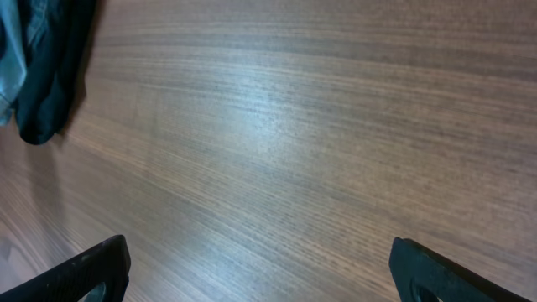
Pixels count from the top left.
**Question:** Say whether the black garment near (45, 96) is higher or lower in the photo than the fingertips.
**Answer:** Higher.

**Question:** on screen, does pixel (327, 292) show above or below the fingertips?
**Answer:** Below.

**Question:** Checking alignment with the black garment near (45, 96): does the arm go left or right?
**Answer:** Left.

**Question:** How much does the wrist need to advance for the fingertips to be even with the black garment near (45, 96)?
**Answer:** 29.1 cm.

